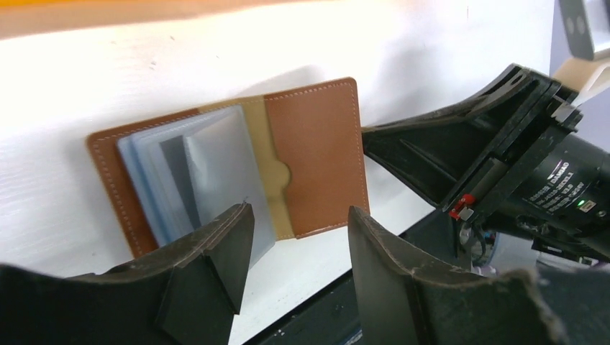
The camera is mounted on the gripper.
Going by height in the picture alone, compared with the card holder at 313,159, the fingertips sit lower.
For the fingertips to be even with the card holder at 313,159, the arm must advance 5 cm.
